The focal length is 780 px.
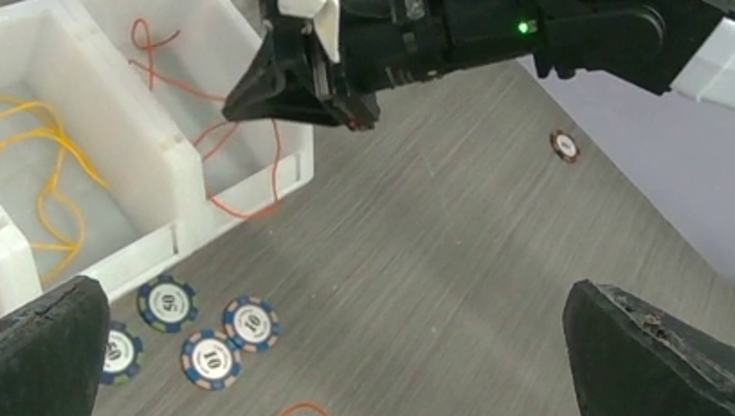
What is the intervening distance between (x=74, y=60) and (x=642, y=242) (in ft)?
2.008

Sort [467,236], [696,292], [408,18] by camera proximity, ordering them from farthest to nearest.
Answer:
[696,292] > [467,236] > [408,18]

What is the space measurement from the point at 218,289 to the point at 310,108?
0.148 m

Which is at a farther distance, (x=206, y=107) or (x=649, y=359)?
(x=206, y=107)

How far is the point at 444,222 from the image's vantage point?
27.25 inches

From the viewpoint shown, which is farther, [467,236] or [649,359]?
[467,236]

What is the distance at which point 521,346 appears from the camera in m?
0.669

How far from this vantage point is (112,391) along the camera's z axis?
0.468 meters

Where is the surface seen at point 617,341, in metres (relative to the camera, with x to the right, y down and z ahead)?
(0.039, 0.021, 0.122)

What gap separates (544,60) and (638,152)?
530 mm

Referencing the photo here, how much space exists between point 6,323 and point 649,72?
351mm

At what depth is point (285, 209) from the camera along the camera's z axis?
606mm

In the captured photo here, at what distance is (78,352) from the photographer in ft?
0.426

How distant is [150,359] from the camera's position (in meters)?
0.491

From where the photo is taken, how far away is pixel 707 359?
100 millimetres

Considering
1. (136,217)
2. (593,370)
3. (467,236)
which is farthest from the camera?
(467,236)

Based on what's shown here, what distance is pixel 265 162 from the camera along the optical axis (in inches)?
23.63

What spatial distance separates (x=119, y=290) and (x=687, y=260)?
650 millimetres

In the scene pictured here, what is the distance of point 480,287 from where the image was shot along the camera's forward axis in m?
0.678

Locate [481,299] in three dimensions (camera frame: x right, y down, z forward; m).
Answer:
(0.098, 0.079, 0.671)

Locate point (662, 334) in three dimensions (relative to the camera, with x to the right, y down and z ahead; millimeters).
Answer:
(42, 18, 110)

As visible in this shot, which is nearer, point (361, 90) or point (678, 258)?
point (361, 90)

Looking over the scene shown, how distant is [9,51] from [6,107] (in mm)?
43
